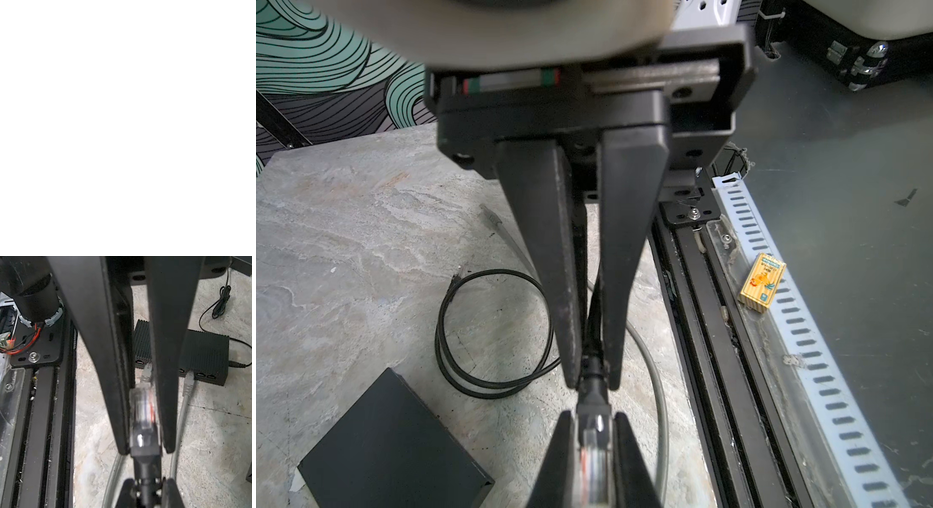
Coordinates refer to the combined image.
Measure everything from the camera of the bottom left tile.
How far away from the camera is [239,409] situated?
1.068 ft

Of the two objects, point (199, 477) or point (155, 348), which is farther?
point (199, 477)

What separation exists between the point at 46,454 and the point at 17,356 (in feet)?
0.477

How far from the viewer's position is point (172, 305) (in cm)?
7.5

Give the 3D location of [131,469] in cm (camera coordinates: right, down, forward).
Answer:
(0.8, 9.2, 30.2)

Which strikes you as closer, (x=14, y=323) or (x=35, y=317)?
(x=35, y=317)

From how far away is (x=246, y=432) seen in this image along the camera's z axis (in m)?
0.310

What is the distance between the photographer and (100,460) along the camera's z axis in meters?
0.309

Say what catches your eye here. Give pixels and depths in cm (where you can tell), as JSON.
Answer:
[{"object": "clear plug", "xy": [143, 414]}, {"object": "switch", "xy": [206, 357], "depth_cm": 33.5}]

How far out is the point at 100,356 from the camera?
0.277ft

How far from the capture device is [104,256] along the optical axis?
0.242 ft

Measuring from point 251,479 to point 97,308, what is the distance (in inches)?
10.67

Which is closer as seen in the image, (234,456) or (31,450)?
(234,456)

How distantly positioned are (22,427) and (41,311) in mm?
159

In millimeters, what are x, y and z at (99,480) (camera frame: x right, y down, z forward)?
(-28, 102, 299)

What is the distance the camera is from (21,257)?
3.73 inches

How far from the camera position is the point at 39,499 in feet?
0.971

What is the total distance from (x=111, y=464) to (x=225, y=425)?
0.147 metres
